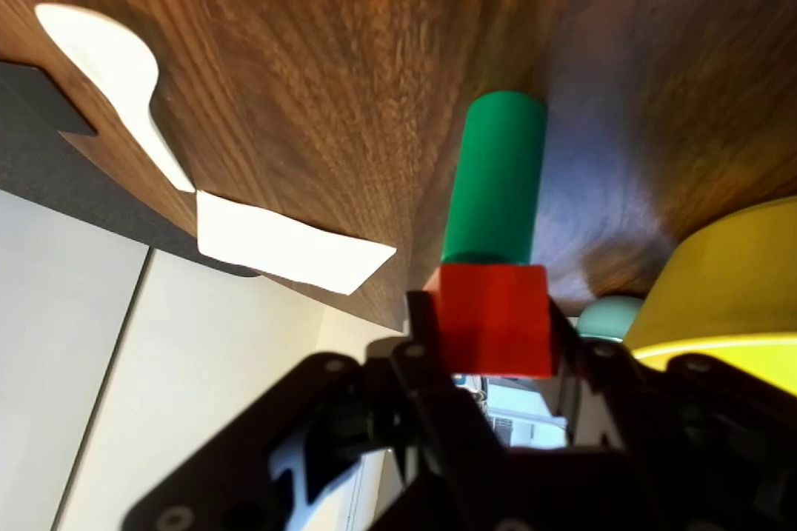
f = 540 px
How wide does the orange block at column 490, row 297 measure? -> 0.029 meters
